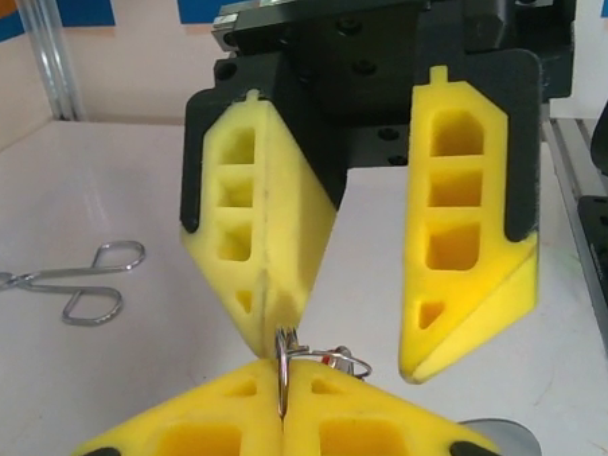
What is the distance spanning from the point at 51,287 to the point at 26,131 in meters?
0.464

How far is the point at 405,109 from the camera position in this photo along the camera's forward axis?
0.508ft

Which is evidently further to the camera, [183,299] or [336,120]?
[183,299]

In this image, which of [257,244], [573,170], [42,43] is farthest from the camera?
[42,43]

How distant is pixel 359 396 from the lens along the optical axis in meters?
0.079

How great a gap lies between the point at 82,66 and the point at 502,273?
86.7cm

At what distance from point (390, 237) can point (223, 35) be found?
356mm

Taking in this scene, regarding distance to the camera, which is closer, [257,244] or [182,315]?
[257,244]

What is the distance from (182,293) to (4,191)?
322 mm

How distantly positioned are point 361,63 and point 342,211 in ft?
1.253

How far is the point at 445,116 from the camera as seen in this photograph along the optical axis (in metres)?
0.112

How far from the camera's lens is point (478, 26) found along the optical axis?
4.42 inches

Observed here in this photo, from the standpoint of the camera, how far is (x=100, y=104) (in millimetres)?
851

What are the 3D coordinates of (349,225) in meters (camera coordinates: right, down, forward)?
(0.042, -0.003, 0.504)

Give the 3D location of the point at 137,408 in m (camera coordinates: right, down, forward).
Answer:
(-0.106, 0.115, 0.339)

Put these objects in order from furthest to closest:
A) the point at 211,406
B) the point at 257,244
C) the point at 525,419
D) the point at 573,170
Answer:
the point at 573,170 → the point at 525,419 → the point at 257,244 → the point at 211,406

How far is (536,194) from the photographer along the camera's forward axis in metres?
0.102

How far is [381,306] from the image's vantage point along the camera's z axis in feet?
1.339

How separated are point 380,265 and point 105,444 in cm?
39.3

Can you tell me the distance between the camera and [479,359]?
0.359 m

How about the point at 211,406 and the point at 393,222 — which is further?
the point at 393,222

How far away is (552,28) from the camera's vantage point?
13.3 centimetres

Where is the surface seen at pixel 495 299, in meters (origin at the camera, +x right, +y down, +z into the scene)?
(0.037, 0.014, 0.105)
